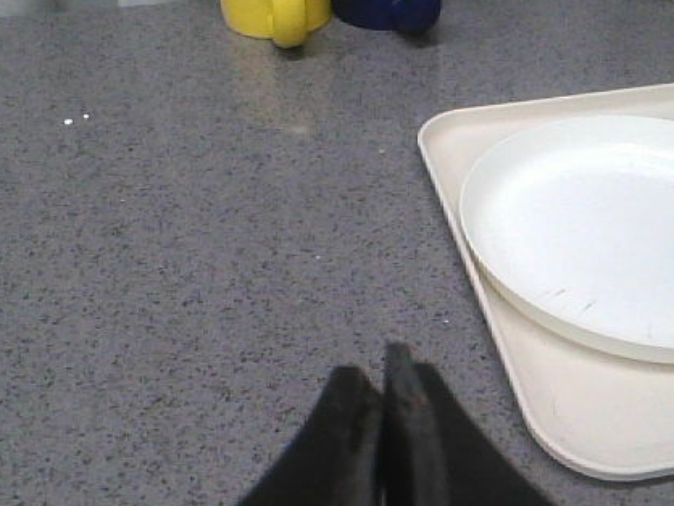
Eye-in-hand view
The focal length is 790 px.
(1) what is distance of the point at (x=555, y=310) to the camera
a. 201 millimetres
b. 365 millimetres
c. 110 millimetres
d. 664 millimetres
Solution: b.
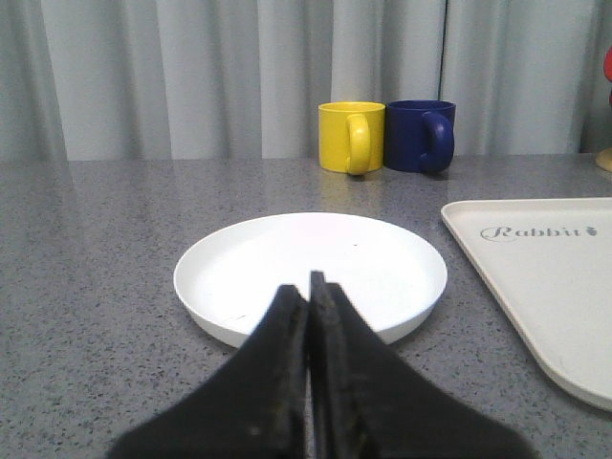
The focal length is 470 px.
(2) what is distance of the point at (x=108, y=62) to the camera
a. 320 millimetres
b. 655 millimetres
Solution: b.
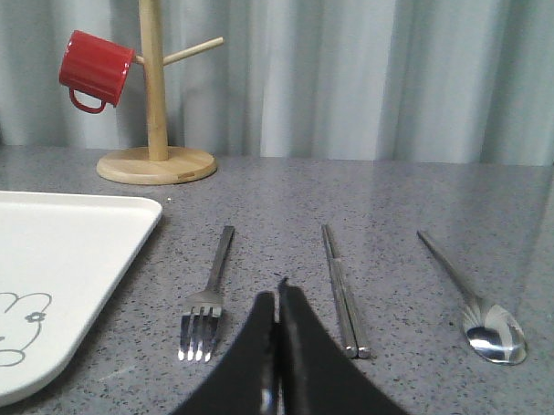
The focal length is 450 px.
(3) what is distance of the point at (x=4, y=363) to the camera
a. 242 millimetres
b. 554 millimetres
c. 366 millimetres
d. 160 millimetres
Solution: a.
